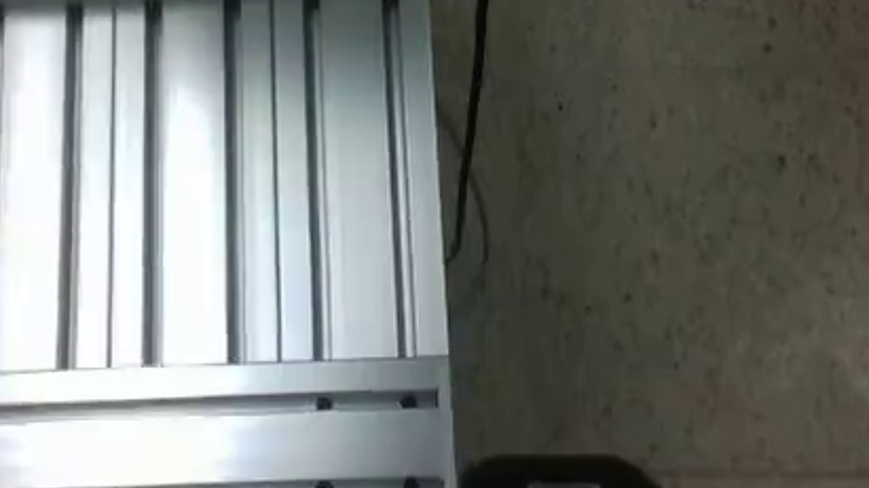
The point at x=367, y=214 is 0.0 cm above the table.
